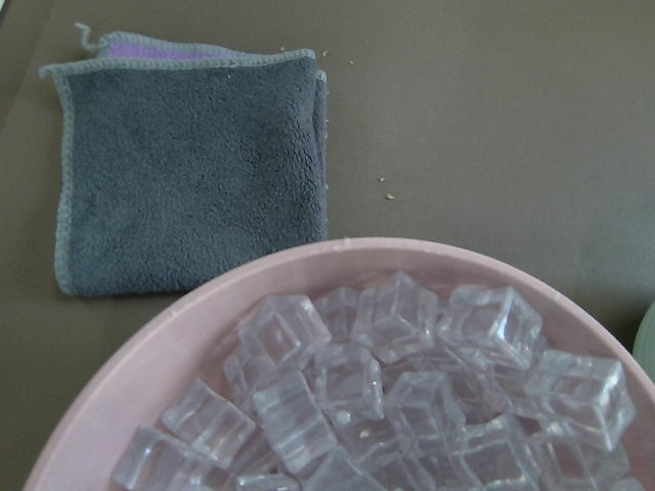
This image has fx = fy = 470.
**Question:** What's the spatial distance between the surface at [571, 174] and the surface at [227, 279], in cm? Digits only.
**Answer:** 21.6

**Question:** Determine whether the surface at [595, 325] is located at a distance greater than 10 cm from the camera. Reply YES or NO.
**Answer:** YES.

**Question:** What's the distance between the surface at [595, 325] and the surface at [261, 469], in cm? Digits only.
**Answer:** 12.8

